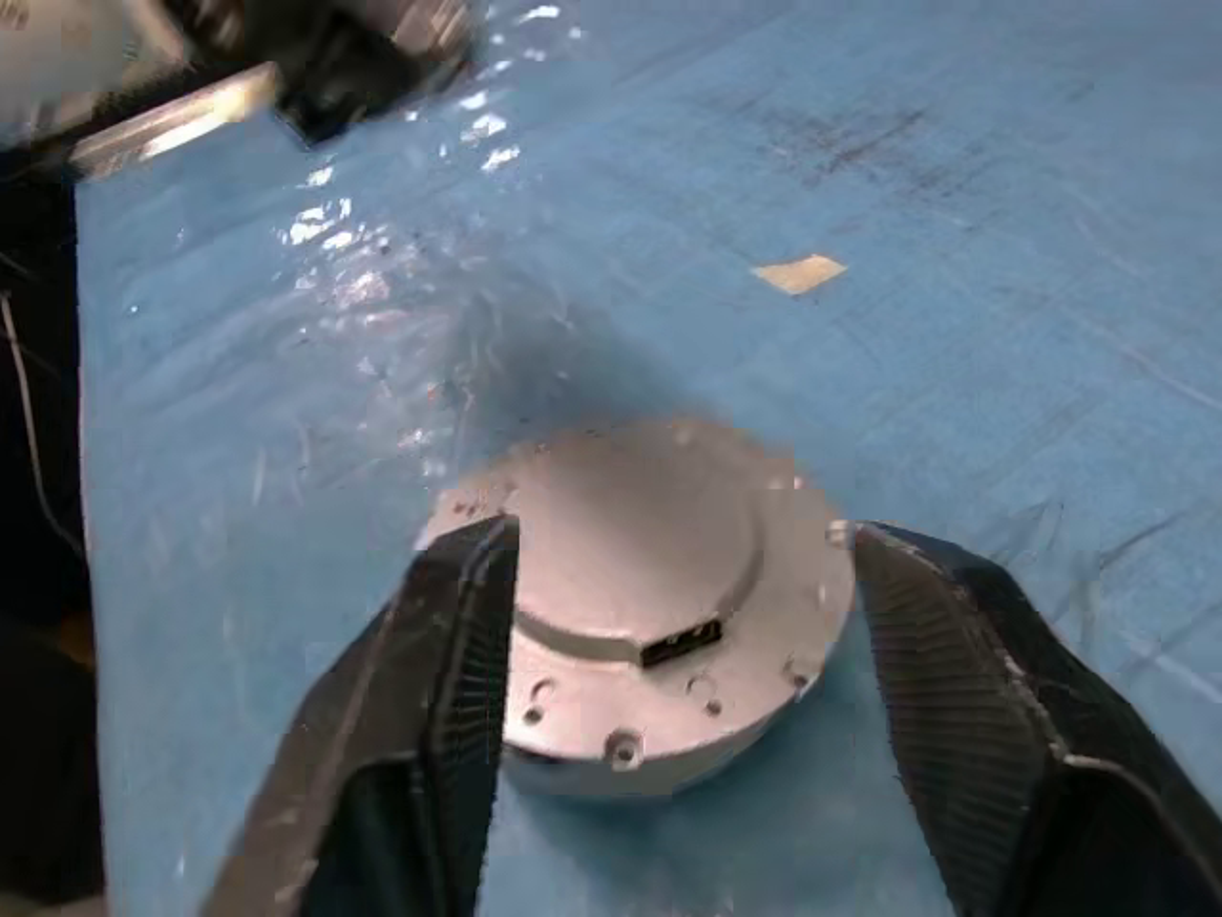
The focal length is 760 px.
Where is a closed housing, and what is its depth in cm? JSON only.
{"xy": [657, 736], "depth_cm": 13.8}
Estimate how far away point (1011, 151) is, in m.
0.296
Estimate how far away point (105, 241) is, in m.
0.473
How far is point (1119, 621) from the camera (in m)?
0.170
